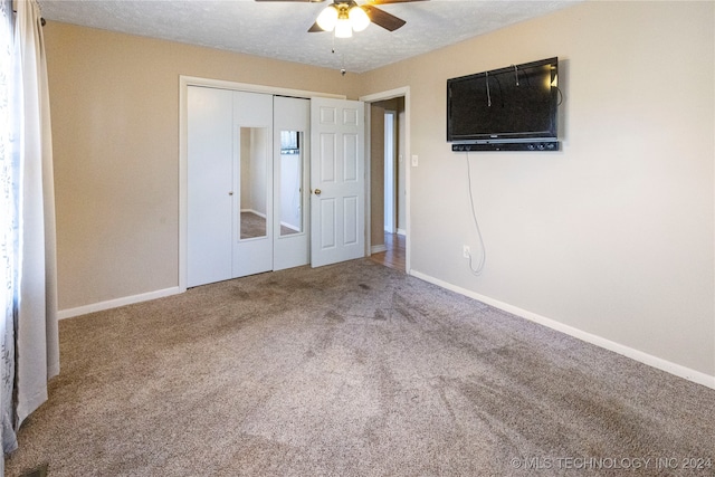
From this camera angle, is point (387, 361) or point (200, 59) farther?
point (200, 59)

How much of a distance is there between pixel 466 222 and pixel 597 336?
4.80 feet

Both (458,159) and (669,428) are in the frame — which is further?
(458,159)

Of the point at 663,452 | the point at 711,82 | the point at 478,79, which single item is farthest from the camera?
the point at 478,79

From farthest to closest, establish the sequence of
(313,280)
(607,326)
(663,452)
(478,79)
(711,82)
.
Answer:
(313,280) > (478,79) > (607,326) > (711,82) > (663,452)

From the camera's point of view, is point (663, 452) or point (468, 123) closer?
point (663, 452)

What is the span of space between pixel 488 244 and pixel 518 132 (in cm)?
103

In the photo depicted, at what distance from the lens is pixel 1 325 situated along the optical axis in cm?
171

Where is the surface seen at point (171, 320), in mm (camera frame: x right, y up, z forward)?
(-1537, -674, 3369)

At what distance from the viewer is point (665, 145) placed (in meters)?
2.50

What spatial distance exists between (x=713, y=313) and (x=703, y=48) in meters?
1.52

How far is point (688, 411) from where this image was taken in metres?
2.14

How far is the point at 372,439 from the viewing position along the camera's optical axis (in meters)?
1.91

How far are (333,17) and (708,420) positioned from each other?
304 cm

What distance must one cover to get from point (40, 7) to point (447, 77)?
332cm

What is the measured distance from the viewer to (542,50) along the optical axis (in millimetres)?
3133

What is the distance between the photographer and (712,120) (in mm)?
2303

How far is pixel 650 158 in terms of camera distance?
8.43 feet

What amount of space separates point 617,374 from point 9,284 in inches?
130

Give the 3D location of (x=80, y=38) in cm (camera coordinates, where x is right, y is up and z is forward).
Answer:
(-226, 164, 334)

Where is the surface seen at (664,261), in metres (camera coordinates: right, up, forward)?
(1.93, -0.15, 2.56)

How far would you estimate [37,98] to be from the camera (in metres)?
2.05

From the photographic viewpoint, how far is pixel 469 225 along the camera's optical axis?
12.7 ft
